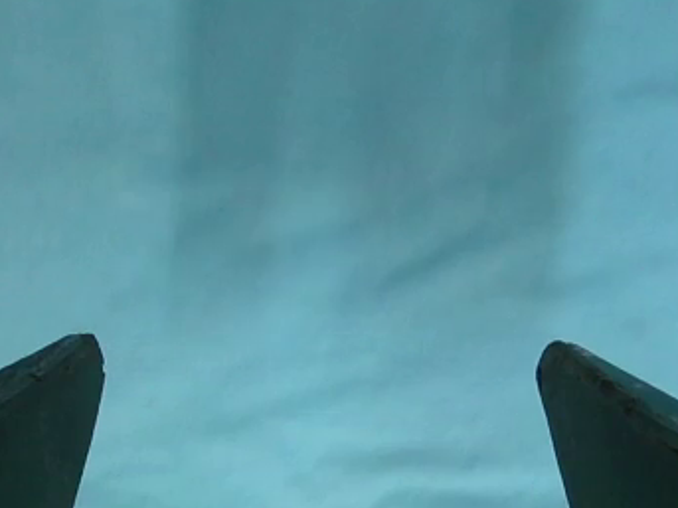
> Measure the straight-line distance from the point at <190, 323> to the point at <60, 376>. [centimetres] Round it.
7 cm
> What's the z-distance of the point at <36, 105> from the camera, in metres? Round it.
0.18 m
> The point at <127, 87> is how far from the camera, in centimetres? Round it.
18 cm
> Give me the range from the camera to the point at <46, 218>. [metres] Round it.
0.19 m
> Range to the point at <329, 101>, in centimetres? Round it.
18 cm
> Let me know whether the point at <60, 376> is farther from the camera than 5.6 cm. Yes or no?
Yes
